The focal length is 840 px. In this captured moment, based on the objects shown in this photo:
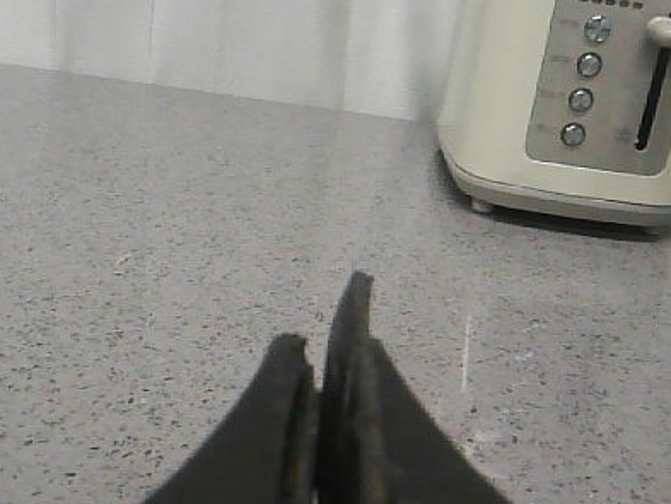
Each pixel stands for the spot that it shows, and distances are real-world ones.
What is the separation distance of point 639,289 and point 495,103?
13.5cm

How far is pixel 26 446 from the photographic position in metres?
0.268

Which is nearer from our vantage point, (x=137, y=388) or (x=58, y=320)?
(x=137, y=388)

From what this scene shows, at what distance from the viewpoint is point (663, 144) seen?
1.610ft

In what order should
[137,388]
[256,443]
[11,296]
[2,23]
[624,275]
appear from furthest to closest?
[2,23] → [624,275] → [11,296] → [137,388] → [256,443]

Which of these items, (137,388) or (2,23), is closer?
(137,388)

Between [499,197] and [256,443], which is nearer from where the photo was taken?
[256,443]

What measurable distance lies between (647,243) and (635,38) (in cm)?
12.7

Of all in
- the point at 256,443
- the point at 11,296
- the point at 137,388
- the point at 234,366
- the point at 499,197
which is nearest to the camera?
the point at 256,443

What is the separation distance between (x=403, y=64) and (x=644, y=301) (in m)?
0.386

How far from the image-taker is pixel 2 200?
0.458m

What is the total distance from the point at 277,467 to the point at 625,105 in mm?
450

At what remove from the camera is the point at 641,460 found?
0.303 meters

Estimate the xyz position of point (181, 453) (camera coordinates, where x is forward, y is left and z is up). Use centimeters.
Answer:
(27.3, 4.9, -6.4)

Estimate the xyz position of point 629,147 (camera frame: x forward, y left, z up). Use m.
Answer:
(0.491, -0.171, 0.061)

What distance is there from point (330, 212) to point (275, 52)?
11.66 inches

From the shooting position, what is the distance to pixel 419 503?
0.238ft

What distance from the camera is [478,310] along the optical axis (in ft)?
1.315

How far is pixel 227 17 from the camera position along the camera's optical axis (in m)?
0.737

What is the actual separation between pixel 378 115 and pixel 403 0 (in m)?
0.104

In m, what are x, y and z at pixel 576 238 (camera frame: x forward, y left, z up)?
(0.513, -0.146, 0.008)

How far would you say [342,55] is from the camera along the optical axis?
75.0cm

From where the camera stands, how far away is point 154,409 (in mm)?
295
